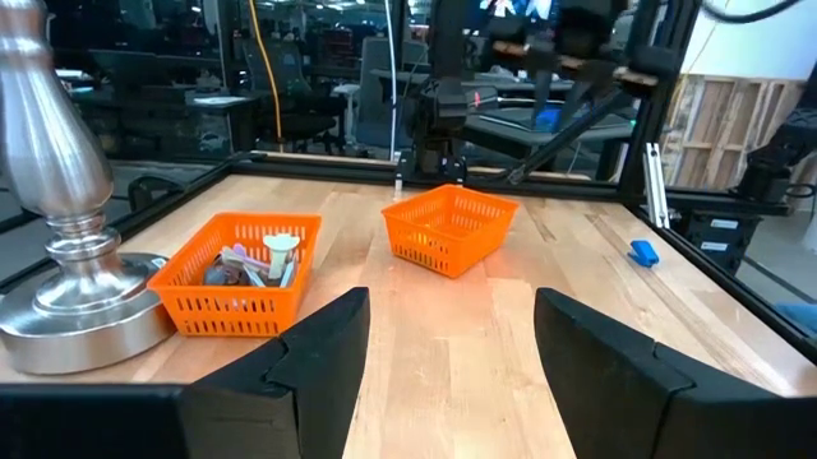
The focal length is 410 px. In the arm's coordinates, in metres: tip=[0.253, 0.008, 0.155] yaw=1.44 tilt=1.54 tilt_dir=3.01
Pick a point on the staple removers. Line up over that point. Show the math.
Staple removers: at (249, 262)
Where the gripper would land: below the image
Error right in the image: about -0.157 m
Error up in the image: about 0.263 m
Image right, in the arm's axes = (cos(yaw), sin(yaw)) = (cos(1.44), sin(1.44)) = (0.130, 0.991)
Image up, in the arm's axes = (-sin(yaw), cos(yaw)) = (-0.991, 0.130)
Move = error right * image right + error up * image up = -0.157 * (0.130, 0.991) + 0.263 * (-0.991, 0.130) = (-0.281, -0.121) m
New position = tip + move = (0.253, 0.008) + (-0.281, -0.121) = (-0.028, -0.113) m
Length of the move = sqrt((-0.281)^2 + (-0.121)^2) = 0.306 m
Lined up before moving (within 0.02 m)? 0.306 >= 0.02, so no
